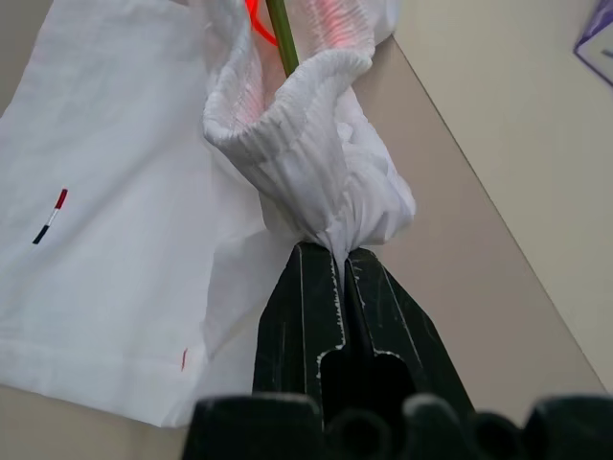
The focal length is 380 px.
Relative to the camera, the point at <319, 219> sits at a depth of 7.9 cm.
Relative to the camera, the point at <74, 54> sits at a depth of 25.2 cm.
From the lens, the point at <74, 275> is about 22.1 cm away.
